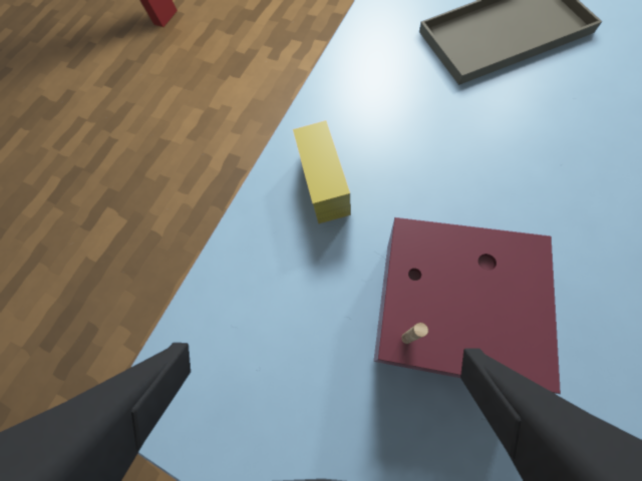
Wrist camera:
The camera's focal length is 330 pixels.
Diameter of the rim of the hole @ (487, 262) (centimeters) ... 1
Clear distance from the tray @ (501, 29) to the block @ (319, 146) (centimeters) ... 13
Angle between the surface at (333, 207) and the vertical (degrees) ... 0
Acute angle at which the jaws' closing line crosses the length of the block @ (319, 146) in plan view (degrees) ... 75
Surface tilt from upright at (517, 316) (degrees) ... 90
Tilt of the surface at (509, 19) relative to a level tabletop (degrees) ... 0
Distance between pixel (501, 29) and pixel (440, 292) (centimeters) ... 28
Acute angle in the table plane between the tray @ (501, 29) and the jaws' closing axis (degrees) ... 22
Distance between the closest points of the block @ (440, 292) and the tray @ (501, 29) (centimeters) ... 16
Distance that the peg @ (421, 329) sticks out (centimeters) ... 4
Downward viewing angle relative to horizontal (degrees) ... 68
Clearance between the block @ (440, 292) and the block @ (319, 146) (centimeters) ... 4
